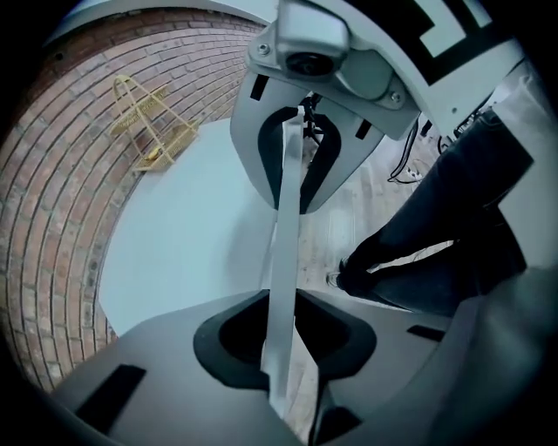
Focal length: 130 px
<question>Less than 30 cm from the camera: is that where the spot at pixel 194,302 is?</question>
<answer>Yes</answer>
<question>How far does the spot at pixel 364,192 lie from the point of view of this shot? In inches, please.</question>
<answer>40.6 in</answer>
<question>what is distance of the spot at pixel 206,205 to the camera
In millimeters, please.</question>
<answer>241 mm</answer>
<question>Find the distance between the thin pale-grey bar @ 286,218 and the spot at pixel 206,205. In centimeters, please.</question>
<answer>20.6 cm</answer>
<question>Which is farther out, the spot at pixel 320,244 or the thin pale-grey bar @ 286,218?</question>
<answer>The spot at pixel 320,244</answer>
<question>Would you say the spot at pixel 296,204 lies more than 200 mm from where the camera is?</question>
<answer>No</answer>
